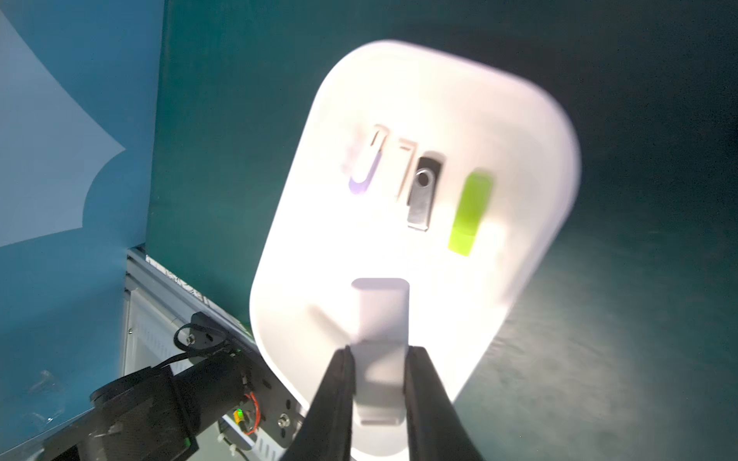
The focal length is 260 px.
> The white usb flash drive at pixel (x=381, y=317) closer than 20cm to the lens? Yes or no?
yes
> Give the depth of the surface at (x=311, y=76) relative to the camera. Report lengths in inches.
10.0in
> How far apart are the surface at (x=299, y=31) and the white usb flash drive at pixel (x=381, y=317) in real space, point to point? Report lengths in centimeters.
28.6cm
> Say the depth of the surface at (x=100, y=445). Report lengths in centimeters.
20.6cm
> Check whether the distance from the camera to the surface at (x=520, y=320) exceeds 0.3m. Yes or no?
no
